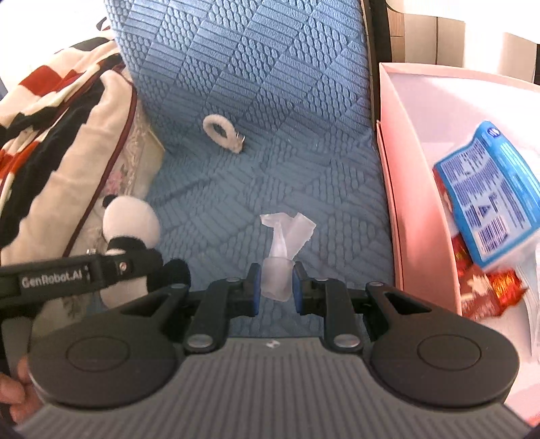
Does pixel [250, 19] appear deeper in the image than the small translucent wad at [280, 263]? Yes
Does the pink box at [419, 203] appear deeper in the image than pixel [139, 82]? No
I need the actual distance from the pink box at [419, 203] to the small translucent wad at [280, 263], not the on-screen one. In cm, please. That's roughly 9.9 centimetres.
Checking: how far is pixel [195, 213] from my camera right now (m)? Close to 0.321 metres.
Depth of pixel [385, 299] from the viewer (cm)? Pixel [385, 299] sits about 7.6 centimetres away.
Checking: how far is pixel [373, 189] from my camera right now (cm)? Depth: 27.6 centimetres.
